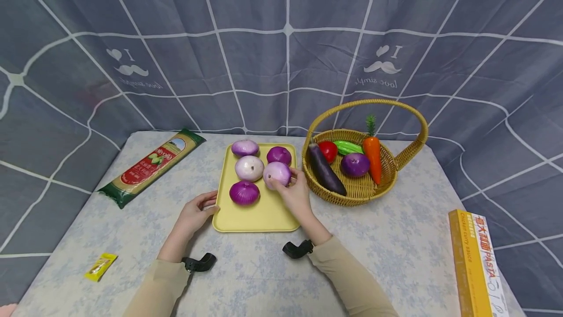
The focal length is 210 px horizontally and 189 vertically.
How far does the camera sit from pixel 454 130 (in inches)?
25.19

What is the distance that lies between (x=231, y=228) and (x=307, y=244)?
0.19m

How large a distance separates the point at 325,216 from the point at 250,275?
0.23 meters

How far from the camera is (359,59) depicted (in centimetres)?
47.6

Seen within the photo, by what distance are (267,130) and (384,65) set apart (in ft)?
1.30

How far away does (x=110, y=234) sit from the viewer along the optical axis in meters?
0.48

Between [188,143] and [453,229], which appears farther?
[188,143]

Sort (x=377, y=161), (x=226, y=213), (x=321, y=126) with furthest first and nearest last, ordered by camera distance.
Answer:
(x=321, y=126)
(x=377, y=161)
(x=226, y=213)

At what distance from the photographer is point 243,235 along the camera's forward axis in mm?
499

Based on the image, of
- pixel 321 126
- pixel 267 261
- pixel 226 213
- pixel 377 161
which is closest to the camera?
pixel 267 261

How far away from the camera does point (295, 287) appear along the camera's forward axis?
43.3cm

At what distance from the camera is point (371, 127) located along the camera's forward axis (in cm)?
58.4

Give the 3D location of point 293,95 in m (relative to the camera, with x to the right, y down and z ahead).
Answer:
(0.025, -0.194, 0.585)

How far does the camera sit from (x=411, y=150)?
0.49 metres

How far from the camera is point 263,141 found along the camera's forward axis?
69.1cm

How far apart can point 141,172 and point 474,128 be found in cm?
94.4

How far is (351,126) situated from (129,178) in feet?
2.19

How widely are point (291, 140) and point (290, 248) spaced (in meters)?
0.38

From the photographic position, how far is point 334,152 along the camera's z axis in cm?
60.6

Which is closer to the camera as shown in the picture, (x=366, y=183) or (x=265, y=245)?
(x=265, y=245)

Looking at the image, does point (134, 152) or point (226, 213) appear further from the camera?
point (134, 152)

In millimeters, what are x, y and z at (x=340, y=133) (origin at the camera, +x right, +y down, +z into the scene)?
(170, -82, 634)

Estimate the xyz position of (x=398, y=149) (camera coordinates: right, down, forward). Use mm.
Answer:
(382, -34, 697)
